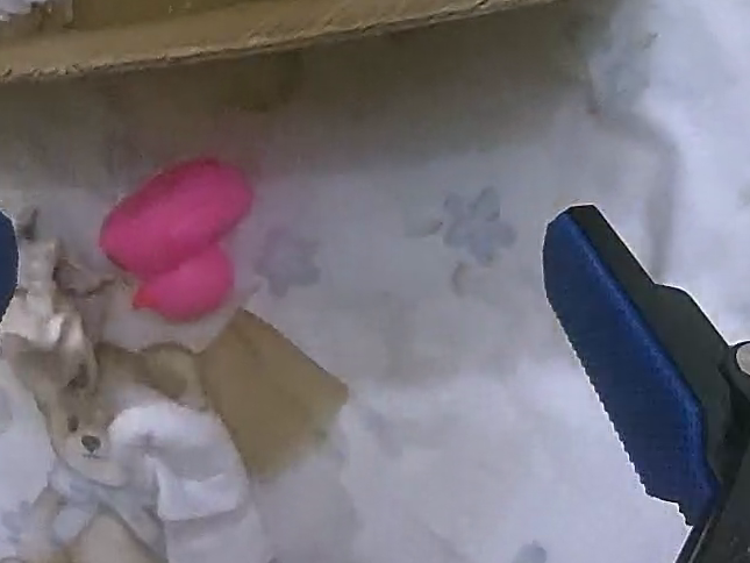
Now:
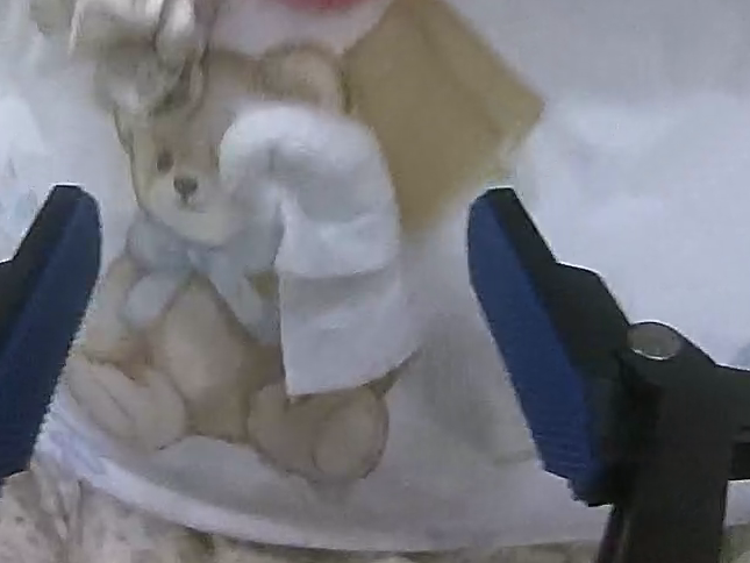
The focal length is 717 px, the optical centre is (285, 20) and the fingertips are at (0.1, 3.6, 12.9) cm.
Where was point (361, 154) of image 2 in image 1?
[212, 433]
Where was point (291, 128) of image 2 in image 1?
[158, 421]
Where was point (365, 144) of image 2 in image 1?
[215, 427]
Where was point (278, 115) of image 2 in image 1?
[148, 411]
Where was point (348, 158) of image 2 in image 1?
[202, 437]
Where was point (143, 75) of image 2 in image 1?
[52, 367]
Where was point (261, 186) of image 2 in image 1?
[141, 458]
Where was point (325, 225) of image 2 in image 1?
[190, 481]
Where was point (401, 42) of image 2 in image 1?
[234, 355]
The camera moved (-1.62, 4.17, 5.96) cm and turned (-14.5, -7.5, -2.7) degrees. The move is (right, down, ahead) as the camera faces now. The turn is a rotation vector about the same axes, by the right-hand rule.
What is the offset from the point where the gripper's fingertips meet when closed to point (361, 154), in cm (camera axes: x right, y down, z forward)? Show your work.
Match in image 1: (212, 433)
Lens distortion: too large to triangulate
Depth ≈ 14.5 cm
Right of the camera = (x − centre x) × depth / focal length = (361 − 285) × 14.5 / 717 = 1.5 cm
Down from the camera = (y − centre y) × depth / focal length = (154 − 20) × 14.5 / 717 = 2.7 cm
From the fingertips = (right, down, depth) − fingertips = (1.5, 2.7, 14.5) − (0.1, 3.6, 12.9) = (1.4, -0.9, 1.6) cm
If I closed now, would that point be between the fingertips? no
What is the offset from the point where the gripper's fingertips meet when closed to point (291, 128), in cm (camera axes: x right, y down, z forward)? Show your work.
Match in image 1: (158, 421)
Lens distortion: too large to triangulate
Depth ≈ 14.2 cm
Right of the camera = (x − centre x) × depth / focal length = (291 − 285) × 14.2 / 717 = 0.1 cm
Down from the camera = (y − centre y) × depth / focal length = (128 − 20) × 14.2 / 717 = 2.1 cm
From the fingertips = (right, down, depth) − fingertips = (0.1, 2.1, 14.2) − (0.1, 3.6, 12.9) = (0.0, -1.5, 1.3) cm
If I closed now, would that point be between the fingertips? no
